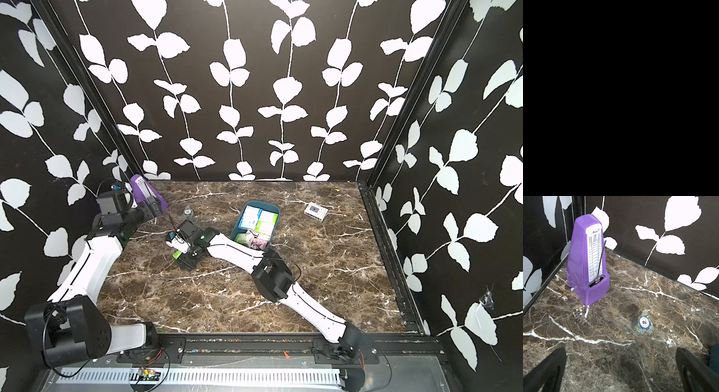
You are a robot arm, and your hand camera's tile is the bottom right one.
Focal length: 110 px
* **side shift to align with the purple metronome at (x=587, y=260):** 7.2 cm left
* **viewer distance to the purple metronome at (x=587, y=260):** 22.4 cm
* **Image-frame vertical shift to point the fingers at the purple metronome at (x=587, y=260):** up
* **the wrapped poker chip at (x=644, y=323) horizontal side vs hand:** right
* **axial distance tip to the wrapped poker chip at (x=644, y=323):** 16.0 cm
